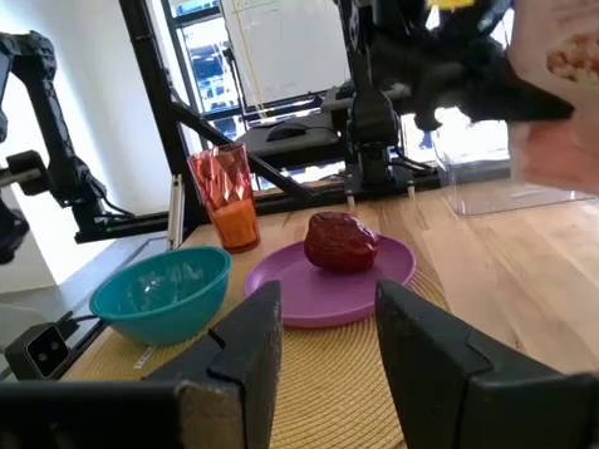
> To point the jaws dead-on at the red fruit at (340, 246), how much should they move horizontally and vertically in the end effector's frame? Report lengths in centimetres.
4.3 cm right / 12.5 cm down
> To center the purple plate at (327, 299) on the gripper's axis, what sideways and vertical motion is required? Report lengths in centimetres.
2.7 cm right / 17.4 cm down
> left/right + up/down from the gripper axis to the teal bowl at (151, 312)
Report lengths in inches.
5.5 in left / 5.9 in down
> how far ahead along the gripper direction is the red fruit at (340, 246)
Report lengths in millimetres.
328 mm
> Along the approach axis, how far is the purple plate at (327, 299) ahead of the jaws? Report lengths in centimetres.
29.7 cm
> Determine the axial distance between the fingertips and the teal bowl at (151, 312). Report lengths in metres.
0.228 m
